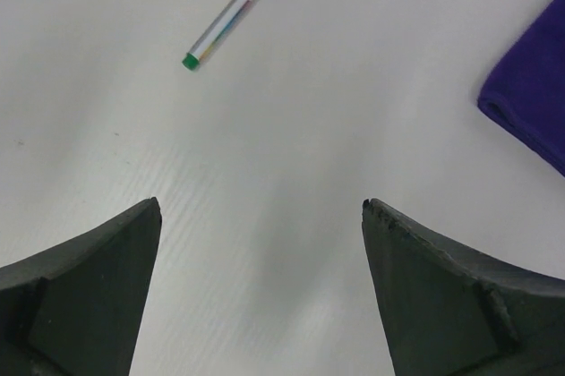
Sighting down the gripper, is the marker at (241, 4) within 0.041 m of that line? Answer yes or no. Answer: Yes
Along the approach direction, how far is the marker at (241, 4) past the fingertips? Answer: 16.8 cm
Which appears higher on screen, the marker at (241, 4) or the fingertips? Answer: The marker at (241, 4)
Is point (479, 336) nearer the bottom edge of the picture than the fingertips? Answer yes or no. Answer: Yes
